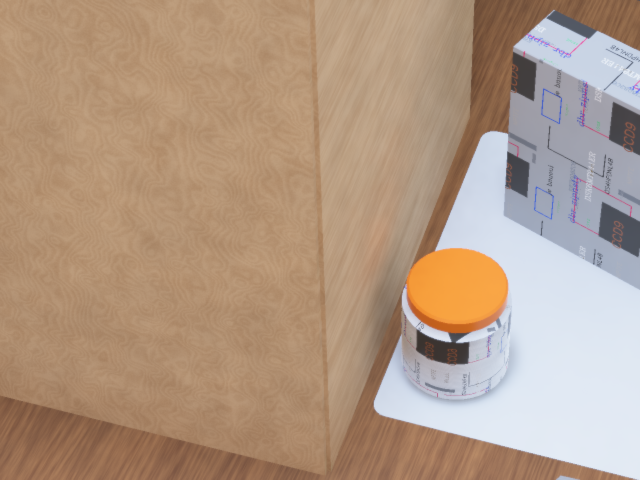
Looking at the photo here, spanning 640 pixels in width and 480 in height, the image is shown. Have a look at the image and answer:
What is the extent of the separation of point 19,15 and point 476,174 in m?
0.604

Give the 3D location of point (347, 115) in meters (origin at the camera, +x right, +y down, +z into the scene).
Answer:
(0.019, -0.086, 1.420)

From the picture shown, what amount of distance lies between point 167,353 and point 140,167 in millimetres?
201

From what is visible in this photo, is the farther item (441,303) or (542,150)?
(542,150)

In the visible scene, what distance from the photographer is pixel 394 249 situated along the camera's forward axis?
5.523 ft

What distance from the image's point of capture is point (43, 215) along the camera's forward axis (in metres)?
1.498

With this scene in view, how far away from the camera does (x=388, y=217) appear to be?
163.2cm

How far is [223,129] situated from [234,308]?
0.183 m

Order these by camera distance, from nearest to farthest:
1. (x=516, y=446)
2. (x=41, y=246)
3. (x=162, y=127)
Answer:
1. (x=162, y=127)
2. (x=41, y=246)
3. (x=516, y=446)

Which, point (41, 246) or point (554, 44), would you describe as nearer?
point (41, 246)

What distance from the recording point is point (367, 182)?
5.015 ft

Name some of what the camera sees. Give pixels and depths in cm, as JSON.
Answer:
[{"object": "jar", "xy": [456, 323], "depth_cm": 160.0}]

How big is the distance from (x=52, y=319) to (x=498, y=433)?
0.368m

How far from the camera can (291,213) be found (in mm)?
1410

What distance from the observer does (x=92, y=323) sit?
1.574 metres

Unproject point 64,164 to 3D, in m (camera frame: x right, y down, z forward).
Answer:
(-0.181, -0.053, 1.449)

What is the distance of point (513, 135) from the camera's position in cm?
173.2

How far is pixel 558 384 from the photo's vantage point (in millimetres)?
1679
